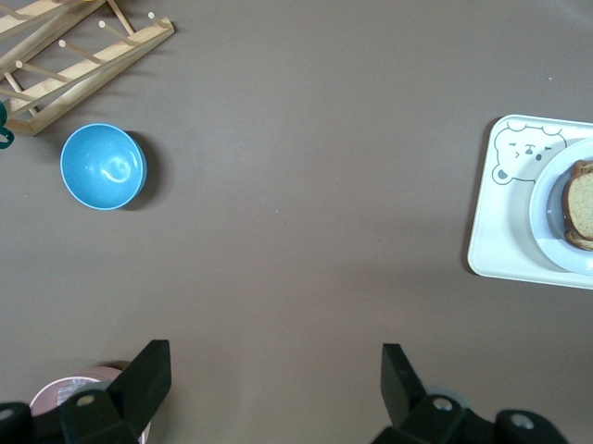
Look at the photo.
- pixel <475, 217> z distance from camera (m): 0.595
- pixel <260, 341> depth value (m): 0.642
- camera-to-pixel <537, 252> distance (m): 0.600
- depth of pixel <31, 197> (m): 0.628
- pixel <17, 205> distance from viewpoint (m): 0.631
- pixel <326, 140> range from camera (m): 0.594
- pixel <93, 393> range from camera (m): 0.112
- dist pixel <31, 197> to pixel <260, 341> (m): 0.480
